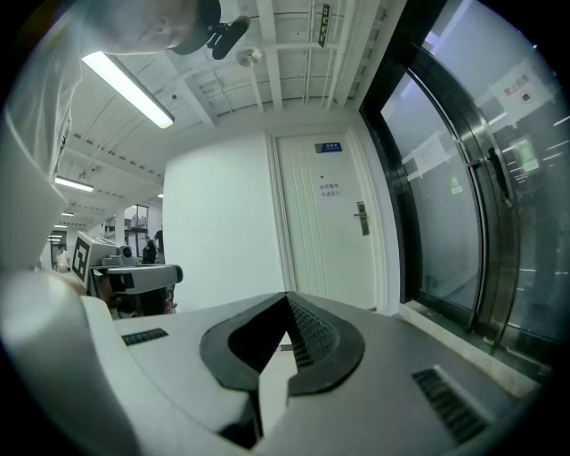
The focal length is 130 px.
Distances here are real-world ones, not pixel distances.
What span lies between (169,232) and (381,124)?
8.881 feet

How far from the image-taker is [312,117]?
4.180 feet

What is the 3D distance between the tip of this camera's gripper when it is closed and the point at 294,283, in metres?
1.17

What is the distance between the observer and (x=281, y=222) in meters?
1.21

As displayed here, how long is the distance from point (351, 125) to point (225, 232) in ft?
5.94

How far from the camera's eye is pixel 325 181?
1246 mm

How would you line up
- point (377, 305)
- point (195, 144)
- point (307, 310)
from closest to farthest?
point (307, 310) → point (377, 305) → point (195, 144)

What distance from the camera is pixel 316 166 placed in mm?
1260

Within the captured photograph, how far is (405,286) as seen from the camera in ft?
3.33

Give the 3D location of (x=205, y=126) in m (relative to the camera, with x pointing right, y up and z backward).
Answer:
(-1.036, 1.320, -1.335)

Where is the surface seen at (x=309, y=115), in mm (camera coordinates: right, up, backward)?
(278, 1308, -1277)

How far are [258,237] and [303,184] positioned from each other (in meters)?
0.65

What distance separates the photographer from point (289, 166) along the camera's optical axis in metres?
1.27

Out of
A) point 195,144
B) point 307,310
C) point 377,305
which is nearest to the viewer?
point 307,310

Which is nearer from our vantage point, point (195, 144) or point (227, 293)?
point (227, 293)

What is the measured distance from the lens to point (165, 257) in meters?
1.22

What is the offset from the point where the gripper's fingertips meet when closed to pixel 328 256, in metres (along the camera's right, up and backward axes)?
(0.402, -0.206, -1.090)

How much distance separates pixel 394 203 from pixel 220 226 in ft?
5.74

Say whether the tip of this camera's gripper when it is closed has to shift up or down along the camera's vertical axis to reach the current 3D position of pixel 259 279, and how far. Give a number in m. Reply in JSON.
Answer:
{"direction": "down", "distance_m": 0.412}

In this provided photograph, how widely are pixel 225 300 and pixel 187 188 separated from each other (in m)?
1.26

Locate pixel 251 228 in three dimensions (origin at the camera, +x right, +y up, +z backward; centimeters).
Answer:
(-30.8, -0.4, -119.9)

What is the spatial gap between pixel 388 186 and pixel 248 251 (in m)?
1.56

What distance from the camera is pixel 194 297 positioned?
1.17 meters

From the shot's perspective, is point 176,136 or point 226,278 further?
point 176,136

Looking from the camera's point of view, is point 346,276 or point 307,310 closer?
point 307,310

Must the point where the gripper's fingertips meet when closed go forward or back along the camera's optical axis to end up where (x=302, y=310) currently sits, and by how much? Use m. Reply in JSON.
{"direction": "back", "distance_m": 0.023}

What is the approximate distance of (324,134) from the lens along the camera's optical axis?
4.200 feet
